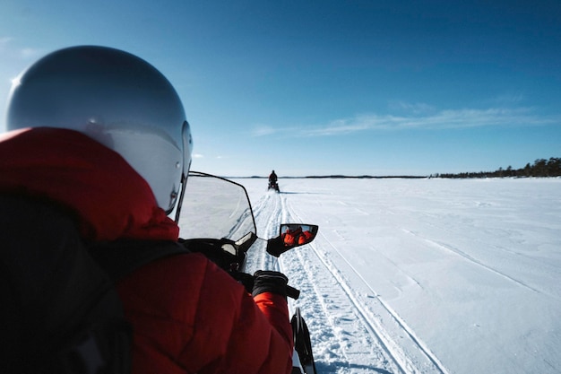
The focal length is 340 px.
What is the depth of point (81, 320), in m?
0.36
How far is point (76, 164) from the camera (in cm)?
40.2
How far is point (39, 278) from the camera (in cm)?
33.2
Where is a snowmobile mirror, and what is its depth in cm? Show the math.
Pixel: (291, 238)
Opposite edges: (267, 248), (317, 226)
Apparent span = √((317 − 267)² + (248 − 226)²) = 55 px
Actual span ≈ 16.1 cm
Distance from the camera = focal length × actual span ÷ apparent span = 340 × 16.1 ÷ 55 = 99.5 cm
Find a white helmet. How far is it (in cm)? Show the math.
Pixel: (110, 110)
Opposite edges: (30, 67), (189, 155)
Apparent span = √((189 − 30)² + (155 − 67)²) = 182 px
Actual span ≈ 29.7 cm
Distance from the camera = focal length × actual span ÷ apparent span = 340 × 29.7 ÷ 182 = 55.5 cm
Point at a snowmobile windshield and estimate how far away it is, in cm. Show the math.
Pixel: (215, 209)
Opposite edges: (185, 198), (254, 222)
Apparent span = √((254 − 185)² + (222 − 198)²) = 73 px
Actual span ≈ 24.9 cm
Distance from the camera = focal length × actual span ÷ apparent span = 340 × 24.9 ÷ 73 = 116.0 cm
